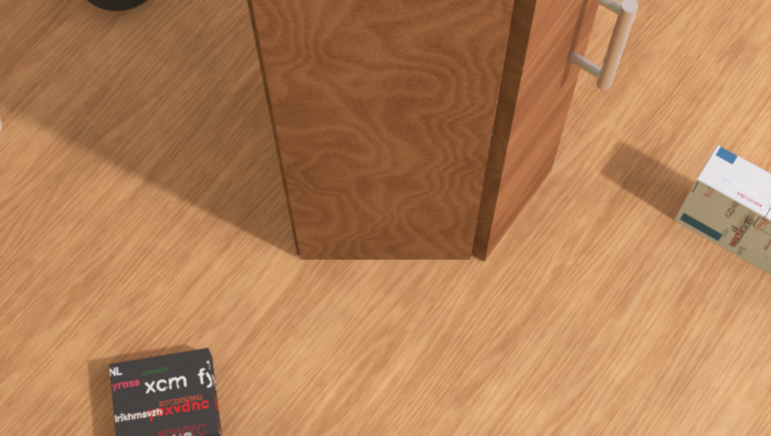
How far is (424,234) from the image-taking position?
3.534ft

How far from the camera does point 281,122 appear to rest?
34.60 inches

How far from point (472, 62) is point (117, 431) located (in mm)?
464

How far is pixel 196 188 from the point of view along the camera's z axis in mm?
1161

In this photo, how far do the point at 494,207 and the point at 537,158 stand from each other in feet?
0.230

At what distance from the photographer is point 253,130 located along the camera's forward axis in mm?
1183

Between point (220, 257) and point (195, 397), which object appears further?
point (220, 257)

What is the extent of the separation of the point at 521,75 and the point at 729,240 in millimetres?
393

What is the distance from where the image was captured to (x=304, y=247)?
3.629 feet

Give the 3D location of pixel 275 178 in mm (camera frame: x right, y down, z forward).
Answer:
(-102, -36, 1165)

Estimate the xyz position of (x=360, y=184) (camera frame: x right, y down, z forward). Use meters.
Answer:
(-0.019, -0.026, 0.979)

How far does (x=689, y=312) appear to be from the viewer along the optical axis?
1.115 meters

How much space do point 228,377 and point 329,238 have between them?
5.87 inches

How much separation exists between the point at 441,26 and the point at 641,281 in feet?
1.471

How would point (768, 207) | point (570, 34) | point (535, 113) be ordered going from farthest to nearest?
1. point (768, 207)
2. point (535, 113)
3. point (570, 34)

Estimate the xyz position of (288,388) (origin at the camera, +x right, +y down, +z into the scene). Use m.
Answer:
(-0.083, 0.147, 1.090)

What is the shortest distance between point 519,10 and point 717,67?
518 mm

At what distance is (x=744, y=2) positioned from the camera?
1.233 metres

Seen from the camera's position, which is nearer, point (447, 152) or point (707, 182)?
point (447, 152)

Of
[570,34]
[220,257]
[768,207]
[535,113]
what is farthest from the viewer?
[220,257]

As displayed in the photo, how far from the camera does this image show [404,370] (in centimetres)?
109.6

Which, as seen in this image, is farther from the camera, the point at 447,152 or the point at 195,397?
the point at 195,397

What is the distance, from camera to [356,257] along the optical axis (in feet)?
3.705
